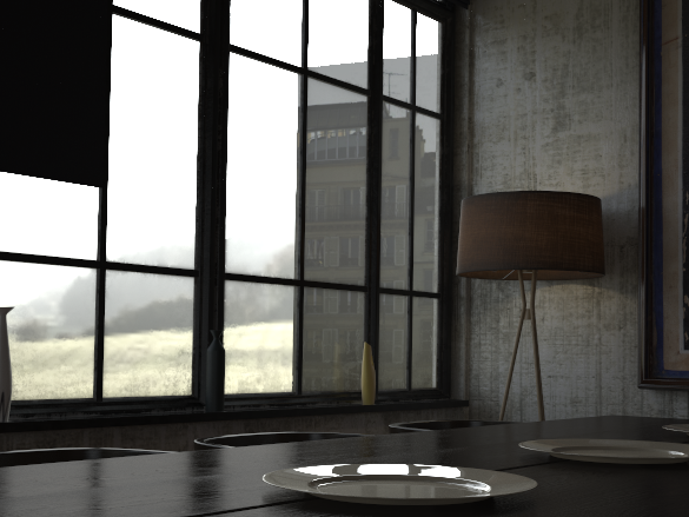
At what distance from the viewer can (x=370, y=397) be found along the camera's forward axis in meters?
5.26

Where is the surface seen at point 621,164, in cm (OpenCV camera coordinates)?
(146, -50, 553)

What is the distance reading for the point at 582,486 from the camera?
211 cm

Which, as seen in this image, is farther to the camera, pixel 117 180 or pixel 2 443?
pixel 117 180

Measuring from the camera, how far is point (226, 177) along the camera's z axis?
4707 millimetres

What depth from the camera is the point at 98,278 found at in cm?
414

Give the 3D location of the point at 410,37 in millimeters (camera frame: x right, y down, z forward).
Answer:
(368, -1231, 5881)

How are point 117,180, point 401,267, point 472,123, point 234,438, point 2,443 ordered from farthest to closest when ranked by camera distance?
1. point 472,123
2. point 401,267
3. point 117,180
4. point 2,443
5. point 234,438

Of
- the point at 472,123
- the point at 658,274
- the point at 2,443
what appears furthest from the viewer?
the point at 472,123

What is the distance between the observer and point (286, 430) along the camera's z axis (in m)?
4.80

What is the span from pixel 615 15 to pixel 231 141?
89.6 inches

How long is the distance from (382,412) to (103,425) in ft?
5.97

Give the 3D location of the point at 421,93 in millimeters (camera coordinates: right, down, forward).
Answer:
(432, -928, 5939)

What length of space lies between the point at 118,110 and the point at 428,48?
231 cm

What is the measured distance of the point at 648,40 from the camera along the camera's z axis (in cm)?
538

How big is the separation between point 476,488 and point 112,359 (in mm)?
2445

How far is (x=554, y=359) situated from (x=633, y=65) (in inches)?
63.7

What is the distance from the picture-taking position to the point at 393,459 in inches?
102

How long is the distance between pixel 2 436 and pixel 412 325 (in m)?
2.66

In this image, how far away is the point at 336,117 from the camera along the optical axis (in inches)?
211

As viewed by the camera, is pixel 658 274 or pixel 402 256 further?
pixel 402 256

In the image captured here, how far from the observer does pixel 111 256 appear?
4202 millimetres

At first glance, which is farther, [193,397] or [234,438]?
[193,397]
